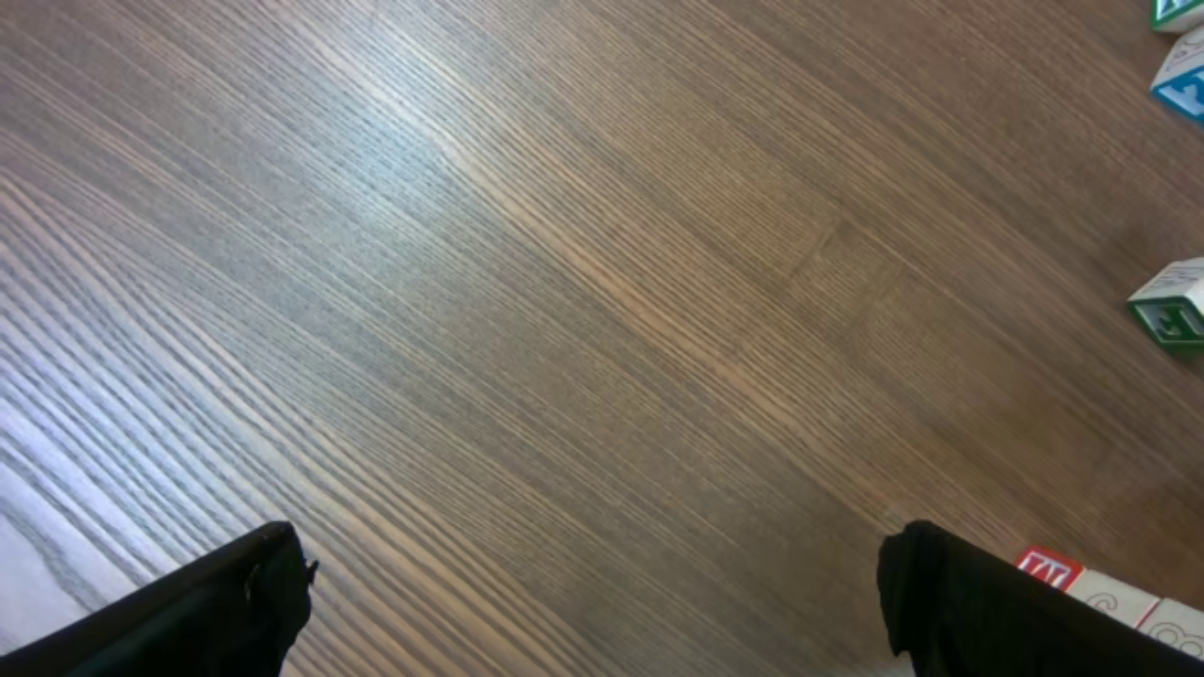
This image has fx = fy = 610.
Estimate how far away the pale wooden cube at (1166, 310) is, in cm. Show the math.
True size: about 3.7 cm
Endpoints: (1166, 269), (1166, 346)
Size in pixels = 346 - 269 = 77 px
Distance from the camera = focal length * true size / size in pixels = 610 * 3.7 / 77 = 29.3 cm
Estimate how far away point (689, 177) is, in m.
0.28
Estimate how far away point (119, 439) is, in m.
0.26
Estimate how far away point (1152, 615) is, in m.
0.21
